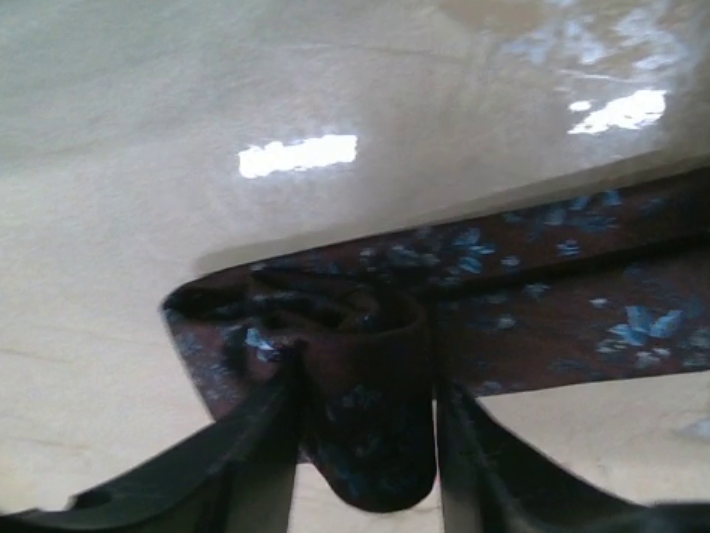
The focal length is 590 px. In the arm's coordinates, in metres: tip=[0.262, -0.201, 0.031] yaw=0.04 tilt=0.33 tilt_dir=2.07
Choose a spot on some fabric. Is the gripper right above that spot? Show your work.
Fabric: at (589, 289)
Going straight down, the gripper lands at: (367, 383)
Offset right in the picture ≈ 0.051 m
Offset up in the picture ≈ 0.027 m
Picture right, in the arm's axes = (cos(yaw), sin(yaw)) = (cos(0.04), sin(0.04)) = (0.999, 0.040)
Picture up, in the arm's axes = (-sin(yaw), cos(yaw)) = (-0.040, 0.999)
Move = offset right · picture right + offset up · picture up = 0.051 · (0.999, 0.040) + 0.027 · (-0.040, 0.999) = (0.050, 0.029) m
Goal = tip + move = (0.262, -0.201) + (0.050, 0.029) = (0.312, -0.172) m
Distance to move = √(0.050² + 0.029²) = 0.058 m
Lined up (within 0.02 m)? 0.058 ≥ 0.02, so no
